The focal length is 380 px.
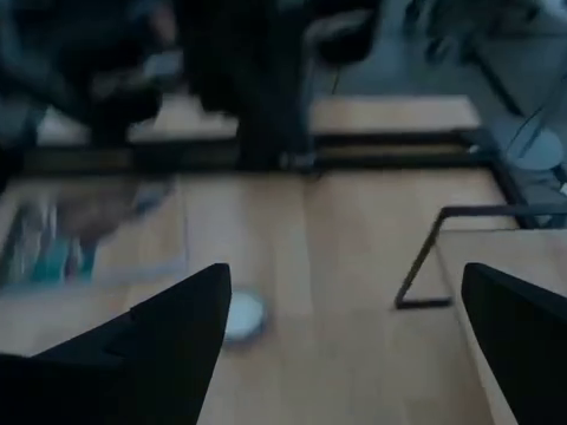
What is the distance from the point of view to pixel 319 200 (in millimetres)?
560

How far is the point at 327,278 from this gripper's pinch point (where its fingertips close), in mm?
375

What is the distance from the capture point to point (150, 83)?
8.95 inches

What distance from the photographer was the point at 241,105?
8.90 inches

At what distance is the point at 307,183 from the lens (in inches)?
22.91

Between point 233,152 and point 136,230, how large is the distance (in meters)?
0.184

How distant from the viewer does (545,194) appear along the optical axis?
1.566 meters

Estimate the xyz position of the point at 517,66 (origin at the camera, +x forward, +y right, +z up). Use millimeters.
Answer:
(2230, 1434, 893)

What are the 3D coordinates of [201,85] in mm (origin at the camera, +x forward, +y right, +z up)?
(223, -46, 73)

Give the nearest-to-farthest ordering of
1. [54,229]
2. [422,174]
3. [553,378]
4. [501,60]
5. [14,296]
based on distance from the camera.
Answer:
[553,378], [14,296], [54,229], [422,174], [501,60]

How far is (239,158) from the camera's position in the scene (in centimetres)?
59.3

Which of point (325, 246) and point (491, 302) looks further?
point (325, 246)

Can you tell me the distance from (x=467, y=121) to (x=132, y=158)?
0.562m

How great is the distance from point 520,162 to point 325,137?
58.95 inches

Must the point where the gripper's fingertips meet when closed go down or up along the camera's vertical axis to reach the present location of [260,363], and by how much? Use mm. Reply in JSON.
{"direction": "down", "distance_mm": 142}

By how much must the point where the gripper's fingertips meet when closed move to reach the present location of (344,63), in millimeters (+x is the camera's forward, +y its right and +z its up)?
(157, 24, 123)

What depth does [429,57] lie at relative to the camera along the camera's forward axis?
7.550ft

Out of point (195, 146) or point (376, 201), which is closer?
point (376, 201)

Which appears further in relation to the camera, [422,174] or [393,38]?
[393,38]

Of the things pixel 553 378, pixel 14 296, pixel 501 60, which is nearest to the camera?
pixel 553 378

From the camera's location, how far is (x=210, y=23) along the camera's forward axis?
0.214m

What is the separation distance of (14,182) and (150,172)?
0.198 m

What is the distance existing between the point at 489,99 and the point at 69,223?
2.153 m

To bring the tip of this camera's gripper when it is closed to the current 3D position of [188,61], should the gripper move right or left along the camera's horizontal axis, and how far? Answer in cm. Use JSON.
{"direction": "left", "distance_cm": 7.0}

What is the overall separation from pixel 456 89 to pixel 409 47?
49.6cm

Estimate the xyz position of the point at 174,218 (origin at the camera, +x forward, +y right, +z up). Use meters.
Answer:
(0.532, -0.147, -0.009)

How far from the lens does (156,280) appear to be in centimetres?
48.1
